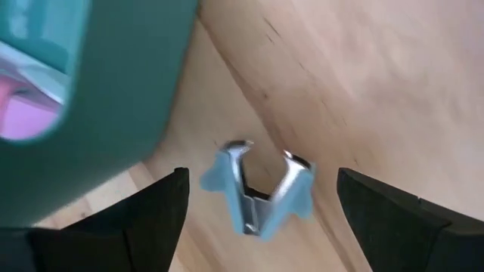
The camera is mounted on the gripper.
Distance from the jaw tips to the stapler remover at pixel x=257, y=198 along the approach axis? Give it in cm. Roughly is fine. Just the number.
1
